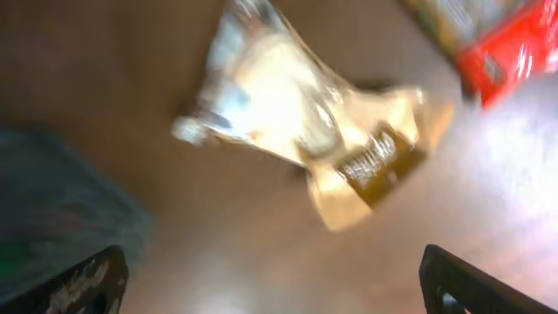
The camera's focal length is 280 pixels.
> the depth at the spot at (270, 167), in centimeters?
32.3 cm
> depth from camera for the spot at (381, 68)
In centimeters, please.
27.2 cm
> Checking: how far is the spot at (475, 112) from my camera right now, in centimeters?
27.3 cm
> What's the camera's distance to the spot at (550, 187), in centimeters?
28.5 cm
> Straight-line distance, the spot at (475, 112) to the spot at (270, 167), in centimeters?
21.4 cm
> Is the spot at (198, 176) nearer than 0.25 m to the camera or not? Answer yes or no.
no
